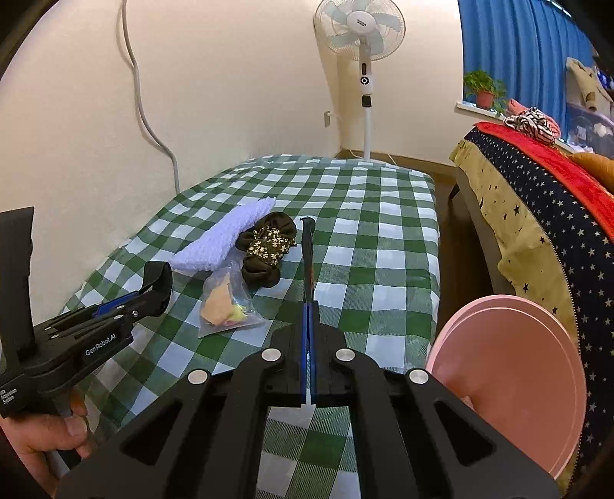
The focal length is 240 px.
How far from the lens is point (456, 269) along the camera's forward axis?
730mm

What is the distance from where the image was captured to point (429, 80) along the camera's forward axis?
37.93 inches

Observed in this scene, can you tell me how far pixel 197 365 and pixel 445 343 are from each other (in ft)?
0.785

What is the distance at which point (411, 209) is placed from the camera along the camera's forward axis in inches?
13.11

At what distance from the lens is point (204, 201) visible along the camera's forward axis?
1.351 ft

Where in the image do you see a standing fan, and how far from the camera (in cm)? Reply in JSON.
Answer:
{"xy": [365, 57], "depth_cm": 87.7}

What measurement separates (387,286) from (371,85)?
120.1cm

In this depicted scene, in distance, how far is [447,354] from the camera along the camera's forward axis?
0.707 feet

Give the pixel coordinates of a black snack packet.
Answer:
[307, 260]

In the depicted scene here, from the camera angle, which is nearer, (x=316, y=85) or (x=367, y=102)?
(x=316, y=85)

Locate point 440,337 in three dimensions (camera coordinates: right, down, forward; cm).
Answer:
(12.3, 7.8, 18.2)

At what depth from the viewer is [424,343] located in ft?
0.558

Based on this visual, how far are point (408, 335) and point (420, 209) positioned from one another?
0.228 meters

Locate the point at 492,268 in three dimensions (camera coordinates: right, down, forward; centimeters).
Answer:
(47.2, 4.1, 46.1)

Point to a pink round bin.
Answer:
(510, 375)

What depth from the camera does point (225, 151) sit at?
21.17 inches

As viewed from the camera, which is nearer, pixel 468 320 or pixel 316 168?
pixel 468 320

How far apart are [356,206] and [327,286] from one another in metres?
0.163

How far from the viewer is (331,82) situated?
43.19 inches
